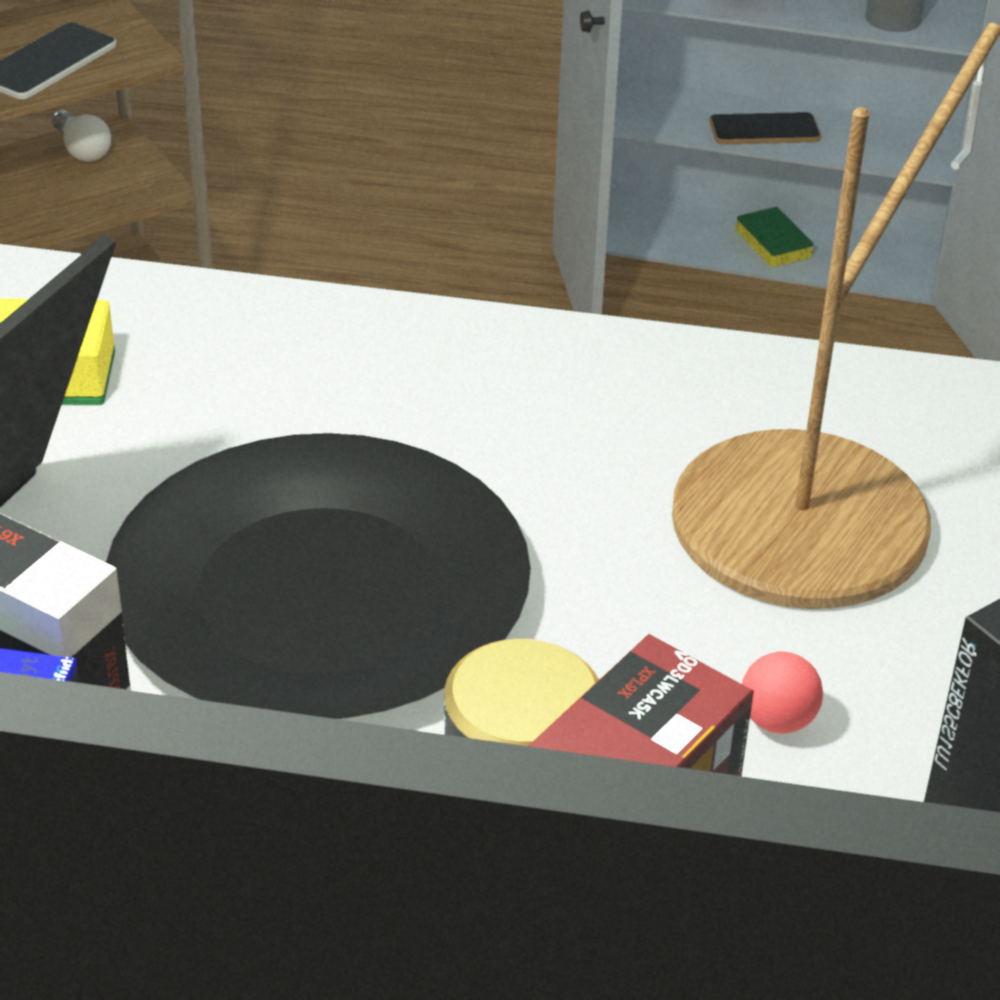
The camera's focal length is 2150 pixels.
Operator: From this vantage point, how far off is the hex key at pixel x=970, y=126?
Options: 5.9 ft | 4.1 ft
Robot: 4.1 ft
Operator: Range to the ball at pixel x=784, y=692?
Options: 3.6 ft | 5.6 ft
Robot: 3.6 ft
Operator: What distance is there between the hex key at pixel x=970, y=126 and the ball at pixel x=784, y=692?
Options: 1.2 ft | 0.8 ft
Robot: 1.2 ft
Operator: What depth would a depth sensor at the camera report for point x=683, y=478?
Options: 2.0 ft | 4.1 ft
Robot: 4.1 ft
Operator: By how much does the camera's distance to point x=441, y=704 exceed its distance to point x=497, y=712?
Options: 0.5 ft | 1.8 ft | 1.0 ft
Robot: 0.5 ft
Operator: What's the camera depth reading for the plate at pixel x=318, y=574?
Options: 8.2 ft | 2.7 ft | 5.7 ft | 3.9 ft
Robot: 3.9 ft
